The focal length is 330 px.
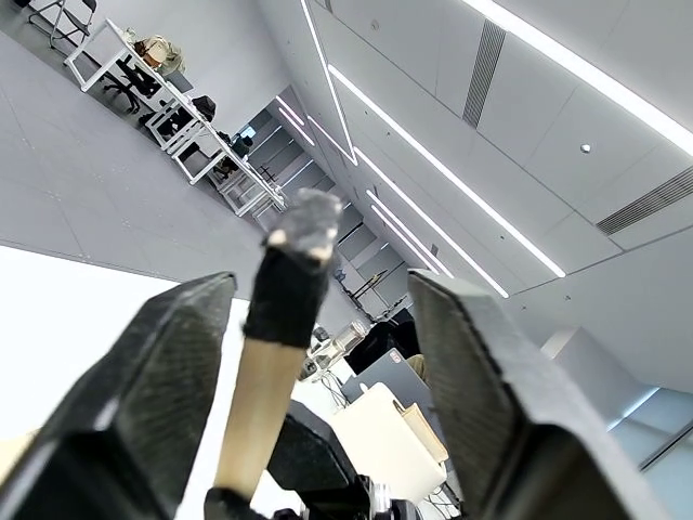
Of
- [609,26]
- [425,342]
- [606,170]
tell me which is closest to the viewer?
[425,342]

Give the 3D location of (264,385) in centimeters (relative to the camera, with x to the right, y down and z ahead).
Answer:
(-2.0, 3.2, 9.0)

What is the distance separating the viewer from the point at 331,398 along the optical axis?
3.217 feet

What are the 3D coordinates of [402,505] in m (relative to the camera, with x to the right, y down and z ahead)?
(0.040, 0.148, 0.205)

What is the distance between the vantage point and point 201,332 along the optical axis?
80 mm

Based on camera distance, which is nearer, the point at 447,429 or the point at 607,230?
the point at 447,429

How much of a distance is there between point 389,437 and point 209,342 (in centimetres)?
71.3

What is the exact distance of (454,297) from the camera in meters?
0.071

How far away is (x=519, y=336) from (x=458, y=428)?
0.083 feet

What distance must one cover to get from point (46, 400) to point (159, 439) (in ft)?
1.073

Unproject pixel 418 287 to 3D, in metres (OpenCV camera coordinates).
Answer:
(0.022, 0.005, 0.089)

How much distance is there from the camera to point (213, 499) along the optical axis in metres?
0.114

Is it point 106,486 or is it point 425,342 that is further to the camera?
point 425,342

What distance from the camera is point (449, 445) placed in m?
0.077

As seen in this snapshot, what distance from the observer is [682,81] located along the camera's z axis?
4.783 feet

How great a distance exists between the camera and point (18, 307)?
1.063ft

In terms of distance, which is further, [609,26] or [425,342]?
[609,26]

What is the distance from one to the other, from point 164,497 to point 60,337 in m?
0.377

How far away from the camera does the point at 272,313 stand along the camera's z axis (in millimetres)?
80

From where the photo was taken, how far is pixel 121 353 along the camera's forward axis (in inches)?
2.41

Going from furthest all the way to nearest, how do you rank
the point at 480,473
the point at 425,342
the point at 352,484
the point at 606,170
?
the point at 606,170, the point at 352,484, the point at 425,342, the point at 480,473

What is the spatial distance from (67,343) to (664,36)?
232.1 cm
